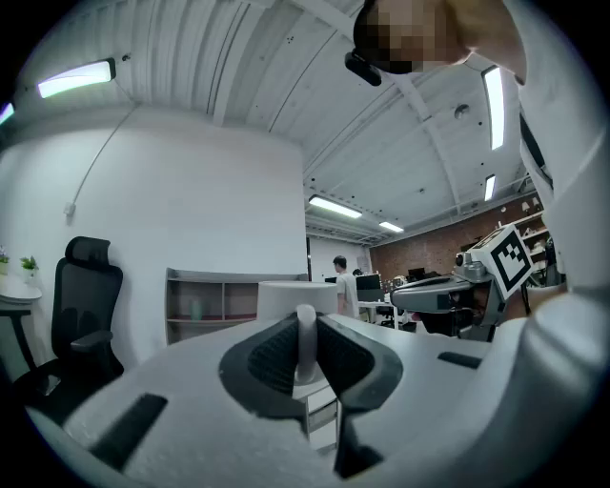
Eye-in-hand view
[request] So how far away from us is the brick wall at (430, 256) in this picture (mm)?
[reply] 3826 mm
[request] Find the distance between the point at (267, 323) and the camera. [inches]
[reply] 3 in
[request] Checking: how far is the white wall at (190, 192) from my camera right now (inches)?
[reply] 32 in
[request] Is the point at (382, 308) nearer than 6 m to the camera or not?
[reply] Yes
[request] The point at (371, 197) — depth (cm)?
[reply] 287 cm
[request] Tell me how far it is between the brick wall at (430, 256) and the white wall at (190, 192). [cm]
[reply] 578 cm
